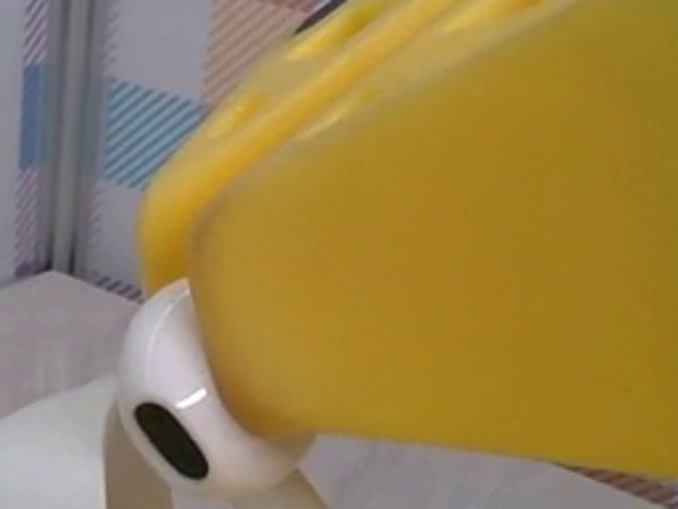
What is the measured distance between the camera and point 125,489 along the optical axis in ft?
0.239

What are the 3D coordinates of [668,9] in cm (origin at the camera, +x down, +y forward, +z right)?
(-1.3, 5.6, 1.7)

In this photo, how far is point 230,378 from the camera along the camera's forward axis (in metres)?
0.065

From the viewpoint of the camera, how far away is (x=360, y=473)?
666 millimetres

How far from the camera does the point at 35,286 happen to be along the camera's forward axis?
33.55 inches

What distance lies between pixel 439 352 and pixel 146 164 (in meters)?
0.853

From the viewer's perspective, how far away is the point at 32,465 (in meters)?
0.068

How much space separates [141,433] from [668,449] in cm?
3.3

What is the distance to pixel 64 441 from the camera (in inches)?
2.72

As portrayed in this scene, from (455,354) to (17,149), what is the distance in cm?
86.0

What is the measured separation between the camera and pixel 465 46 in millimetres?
63

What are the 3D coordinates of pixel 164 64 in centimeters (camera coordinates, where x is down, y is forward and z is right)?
(-15.4, 86.3, -14.3)

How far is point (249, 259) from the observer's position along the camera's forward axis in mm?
63

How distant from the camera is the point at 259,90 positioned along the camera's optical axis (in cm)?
8.6

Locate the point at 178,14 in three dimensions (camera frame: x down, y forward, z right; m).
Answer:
(-0.190, 0.846, -0.129)
